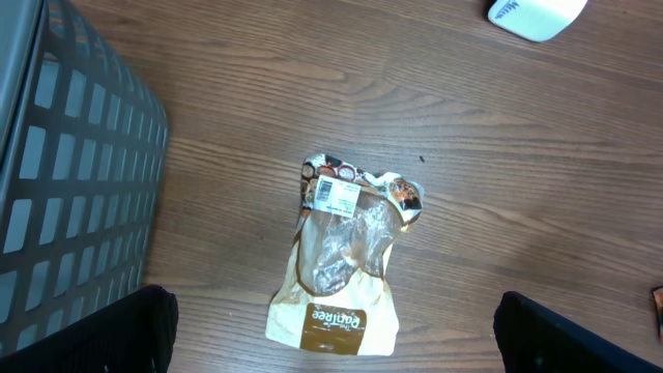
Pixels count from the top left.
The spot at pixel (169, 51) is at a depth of 39 centimeters.
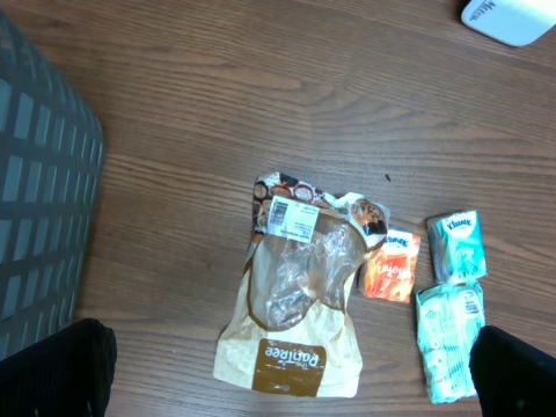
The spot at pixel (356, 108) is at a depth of 41 centimeters.
